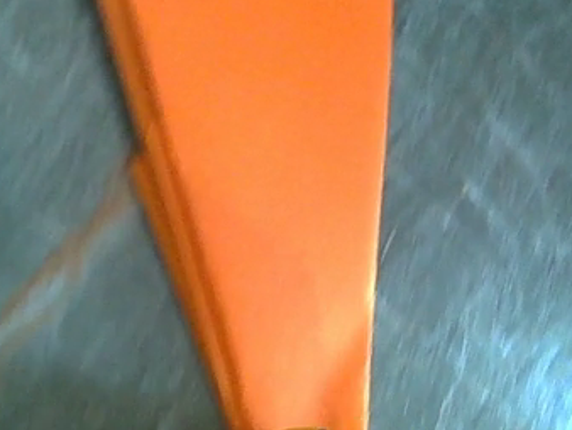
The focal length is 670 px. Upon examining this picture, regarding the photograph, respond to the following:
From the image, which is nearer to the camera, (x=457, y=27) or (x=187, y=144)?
(x=187, y=144)

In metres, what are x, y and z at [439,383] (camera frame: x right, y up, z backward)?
(0.026, -0.028, -0.109)

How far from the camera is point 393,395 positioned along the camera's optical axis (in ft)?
0.342

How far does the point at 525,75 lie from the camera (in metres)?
0.120

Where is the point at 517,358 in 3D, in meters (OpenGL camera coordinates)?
(0.042, -0.026, -0.119)

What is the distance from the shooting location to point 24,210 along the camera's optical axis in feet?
0.250

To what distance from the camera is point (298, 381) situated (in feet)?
0.309

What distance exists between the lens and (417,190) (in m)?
0.106

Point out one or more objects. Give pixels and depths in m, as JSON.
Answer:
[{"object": "orange strip", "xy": [266, 78], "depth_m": 0.091}]

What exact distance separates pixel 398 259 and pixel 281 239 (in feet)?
0.072

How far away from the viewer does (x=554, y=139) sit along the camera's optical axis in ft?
0.408

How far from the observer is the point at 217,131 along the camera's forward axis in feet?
0.287

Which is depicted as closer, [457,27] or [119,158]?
[119,158]

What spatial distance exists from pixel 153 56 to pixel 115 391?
4.1 centimetres

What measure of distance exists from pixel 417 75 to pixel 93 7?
51 millimetres

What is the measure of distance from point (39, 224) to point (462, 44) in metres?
0.074

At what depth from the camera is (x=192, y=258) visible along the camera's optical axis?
0.086 meters

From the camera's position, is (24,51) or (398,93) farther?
(398,93)
